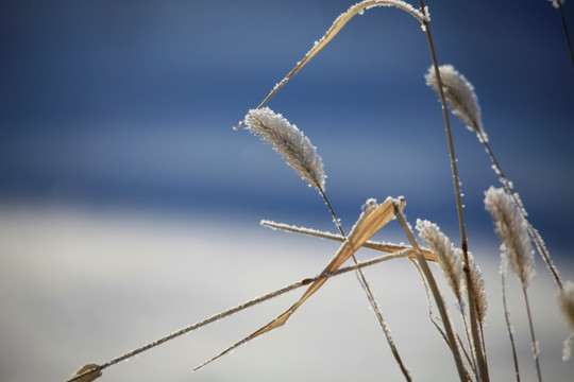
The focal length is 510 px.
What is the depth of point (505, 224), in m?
0.209
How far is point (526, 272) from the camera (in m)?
0.212
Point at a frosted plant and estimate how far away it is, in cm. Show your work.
Location: (472, 122)
Edge pixels: (442, 67), (561, 285)
Size in pixels = √((561 − 442)² + (285 − 67)²) = 248 px
Real size ≈ 12.2 cm
Distance = focal length × real size / size in pixels = 510 × 12.2 / 248 = 25.1 cm
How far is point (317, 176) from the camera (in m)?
0.253
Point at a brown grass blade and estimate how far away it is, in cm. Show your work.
Location: (342, 255)
Edge pixels: (193, 369), (402, 200)
Size in pixels = √((402 − 193)² + (369 − 200)²) = 269 px
Real size ≈ 12.1 cm
Distance = focal length × real size / size in pixels = 510 × 12.1 / 269 = 22.9 cm
